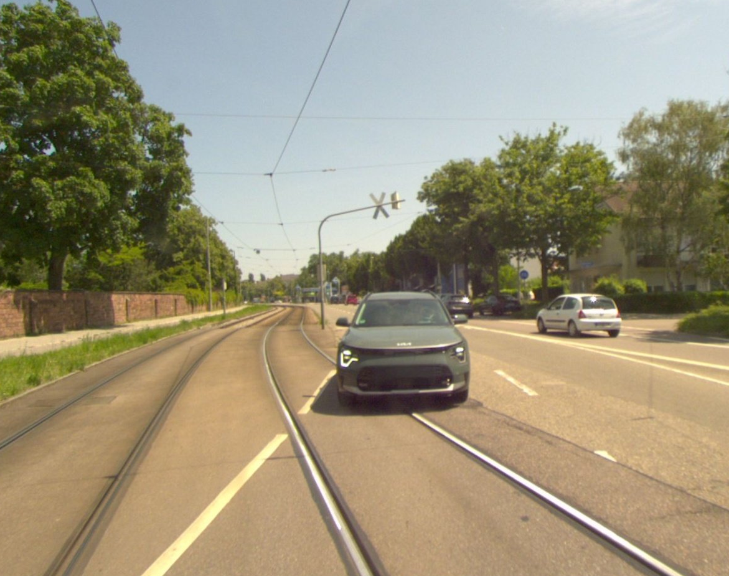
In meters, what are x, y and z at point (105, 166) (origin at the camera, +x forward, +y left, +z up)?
(29.65, 12.11, 5.81)

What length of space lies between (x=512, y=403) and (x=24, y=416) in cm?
734

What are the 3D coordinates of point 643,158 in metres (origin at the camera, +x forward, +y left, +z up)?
(33.01, -17.43, 7.99)

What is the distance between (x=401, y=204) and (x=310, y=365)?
14806 mm

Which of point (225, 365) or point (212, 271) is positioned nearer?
point (225, 365)

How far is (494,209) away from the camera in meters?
34.3

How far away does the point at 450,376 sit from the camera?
790 centimetres

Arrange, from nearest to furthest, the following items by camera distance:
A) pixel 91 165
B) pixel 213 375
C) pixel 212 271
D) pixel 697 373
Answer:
1. pixel 697 373
2. pixel 213 375
3. pixel 91 165
4. pixel 212 271

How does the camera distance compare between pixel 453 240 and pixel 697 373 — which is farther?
pixel 453 240

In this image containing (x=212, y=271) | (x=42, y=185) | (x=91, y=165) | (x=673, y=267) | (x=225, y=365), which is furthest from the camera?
(x=212, y=271)

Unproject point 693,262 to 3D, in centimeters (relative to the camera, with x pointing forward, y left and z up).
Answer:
(3752, -2368, 185)

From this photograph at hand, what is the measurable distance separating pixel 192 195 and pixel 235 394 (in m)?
27.9

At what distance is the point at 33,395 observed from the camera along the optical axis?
35.6ft

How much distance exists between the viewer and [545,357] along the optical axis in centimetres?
1366

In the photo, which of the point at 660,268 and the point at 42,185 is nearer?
the point at 42,185

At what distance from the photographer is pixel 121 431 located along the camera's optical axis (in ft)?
25.7

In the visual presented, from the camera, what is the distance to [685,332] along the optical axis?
19.1 metres

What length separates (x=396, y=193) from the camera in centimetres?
2685

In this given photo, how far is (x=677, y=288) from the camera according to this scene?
108ft

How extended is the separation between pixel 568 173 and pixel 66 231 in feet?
91.4

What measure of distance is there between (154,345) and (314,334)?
6.04 metres

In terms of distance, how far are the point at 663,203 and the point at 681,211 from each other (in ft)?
6.95

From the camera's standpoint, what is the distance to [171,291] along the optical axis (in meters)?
58.0
